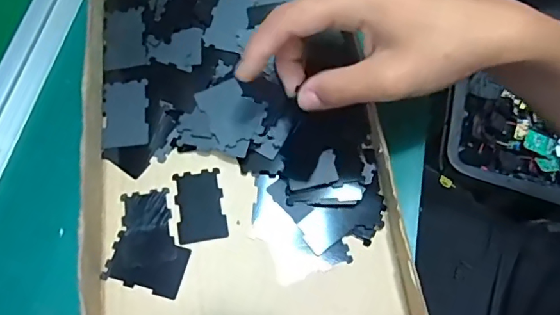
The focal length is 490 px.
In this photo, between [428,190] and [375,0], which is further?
[428,190]

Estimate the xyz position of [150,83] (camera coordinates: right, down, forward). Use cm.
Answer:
(-9.9, -5.6, 36.9)

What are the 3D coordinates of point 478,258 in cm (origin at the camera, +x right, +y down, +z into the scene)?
(20.9, 10.7, 51.2)

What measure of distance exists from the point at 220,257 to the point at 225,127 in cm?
9.2

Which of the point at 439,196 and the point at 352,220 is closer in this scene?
the point at 352,220

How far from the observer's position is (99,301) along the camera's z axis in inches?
12.26

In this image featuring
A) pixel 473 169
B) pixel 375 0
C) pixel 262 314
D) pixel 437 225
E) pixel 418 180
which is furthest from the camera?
pixel 473 169

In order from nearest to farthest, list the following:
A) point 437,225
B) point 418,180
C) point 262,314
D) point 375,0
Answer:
point 375,0, point 262,314, point 418,180, point 437,225

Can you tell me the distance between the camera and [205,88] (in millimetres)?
369

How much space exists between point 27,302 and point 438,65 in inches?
11.86

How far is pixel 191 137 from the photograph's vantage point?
1.157ft

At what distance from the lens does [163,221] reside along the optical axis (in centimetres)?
33.6

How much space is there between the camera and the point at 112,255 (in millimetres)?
326

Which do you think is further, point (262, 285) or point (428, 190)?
point (428, 190)

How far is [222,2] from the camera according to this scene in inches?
15.59

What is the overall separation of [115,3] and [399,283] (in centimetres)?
30.9

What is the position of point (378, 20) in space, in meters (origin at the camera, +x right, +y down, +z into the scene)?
(0.055, -0.077, 0.270)

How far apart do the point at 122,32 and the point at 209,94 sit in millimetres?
91

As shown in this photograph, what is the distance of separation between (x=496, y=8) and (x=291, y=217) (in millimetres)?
186

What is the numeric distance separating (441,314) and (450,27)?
0.325 metres

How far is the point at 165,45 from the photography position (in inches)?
15.06

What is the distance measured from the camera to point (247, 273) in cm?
32.5

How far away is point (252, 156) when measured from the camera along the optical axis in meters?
0.355
